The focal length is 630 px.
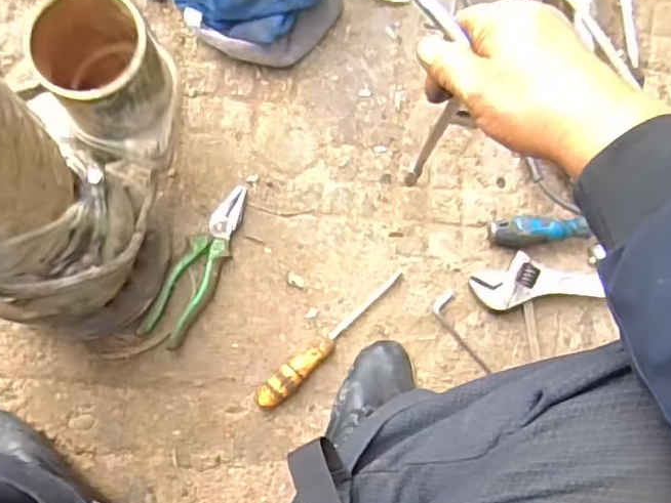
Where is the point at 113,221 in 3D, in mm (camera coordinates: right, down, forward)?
(-203, -25, 586)

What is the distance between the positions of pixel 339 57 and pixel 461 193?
212 mm

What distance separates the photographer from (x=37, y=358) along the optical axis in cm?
68.9

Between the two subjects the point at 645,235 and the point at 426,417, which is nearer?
the point at 645,235

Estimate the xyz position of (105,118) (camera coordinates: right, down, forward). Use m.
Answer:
(-0.195, -0.110, 0.555)

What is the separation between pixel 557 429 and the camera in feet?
1.205

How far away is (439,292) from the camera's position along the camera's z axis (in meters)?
0.741

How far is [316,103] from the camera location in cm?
76.2

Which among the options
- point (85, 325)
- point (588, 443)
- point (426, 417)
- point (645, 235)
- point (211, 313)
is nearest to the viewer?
point (645, 235)

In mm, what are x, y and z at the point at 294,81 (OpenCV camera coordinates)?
(-47, -191, 762)

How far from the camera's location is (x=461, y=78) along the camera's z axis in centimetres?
38.3

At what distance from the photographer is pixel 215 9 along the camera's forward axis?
699mm

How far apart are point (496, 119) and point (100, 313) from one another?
1.492ft

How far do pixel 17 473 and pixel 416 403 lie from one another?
36.1 cm

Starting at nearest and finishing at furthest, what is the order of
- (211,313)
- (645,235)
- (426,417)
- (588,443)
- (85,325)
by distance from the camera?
1. (645,235)
2. (588,443)
3. (426,417)
4. (85,325)
5. (211,313)

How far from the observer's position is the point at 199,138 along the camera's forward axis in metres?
0.743

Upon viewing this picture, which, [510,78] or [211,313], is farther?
[211,313]

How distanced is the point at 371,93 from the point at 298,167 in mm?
124

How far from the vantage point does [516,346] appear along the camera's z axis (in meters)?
0.743

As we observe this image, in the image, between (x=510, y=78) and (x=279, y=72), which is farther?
(x=279, y=72)

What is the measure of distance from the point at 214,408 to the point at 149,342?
103mm

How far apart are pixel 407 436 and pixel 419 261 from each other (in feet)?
0.862

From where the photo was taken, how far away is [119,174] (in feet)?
2.331
